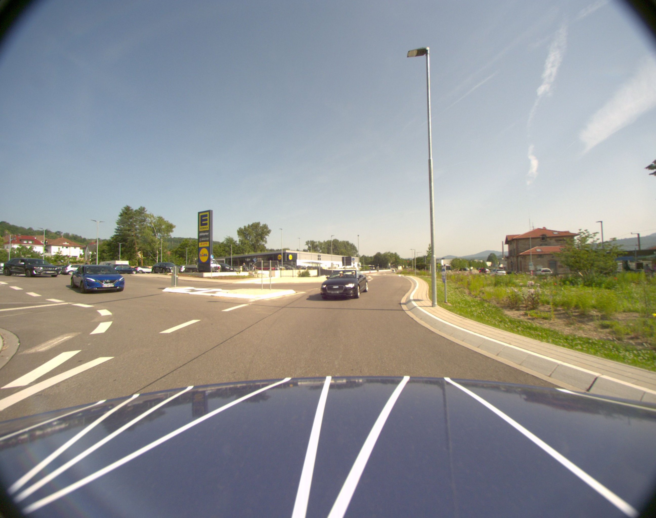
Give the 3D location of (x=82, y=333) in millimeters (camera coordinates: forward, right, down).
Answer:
(6323, -6770, 1966)

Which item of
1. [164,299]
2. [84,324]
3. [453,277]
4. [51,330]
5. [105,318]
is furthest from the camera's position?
[453,277]

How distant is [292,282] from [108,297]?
1333 centimetres

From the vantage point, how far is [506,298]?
7.95 meters

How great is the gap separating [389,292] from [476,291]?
4.22 m

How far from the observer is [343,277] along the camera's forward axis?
42.6 ft

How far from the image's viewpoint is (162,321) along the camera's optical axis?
24.9ft

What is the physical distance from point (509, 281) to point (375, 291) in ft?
24.4

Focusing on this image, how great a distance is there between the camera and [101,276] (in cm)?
1425

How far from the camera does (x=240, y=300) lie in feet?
39.6

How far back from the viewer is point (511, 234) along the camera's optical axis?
198ft

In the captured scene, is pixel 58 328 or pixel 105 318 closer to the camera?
pixel 58 328

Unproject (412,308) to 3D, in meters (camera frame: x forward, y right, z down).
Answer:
(7.51, 2.72, 1.52)

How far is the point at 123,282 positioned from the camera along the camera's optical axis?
47.6 ft

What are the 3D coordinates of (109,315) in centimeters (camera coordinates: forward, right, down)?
(855, -817, 201)

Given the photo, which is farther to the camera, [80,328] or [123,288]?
[123,288]

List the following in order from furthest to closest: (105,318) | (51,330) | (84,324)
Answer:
(105,318) → (84,324) → (51,330)

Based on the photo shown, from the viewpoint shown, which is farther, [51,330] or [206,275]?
[206,275]

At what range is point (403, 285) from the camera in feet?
57.0

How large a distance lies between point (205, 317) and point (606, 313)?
1115 cm

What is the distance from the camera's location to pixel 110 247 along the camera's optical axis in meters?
78.7

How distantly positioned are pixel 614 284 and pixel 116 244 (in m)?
108

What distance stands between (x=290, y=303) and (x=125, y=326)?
5952 mm
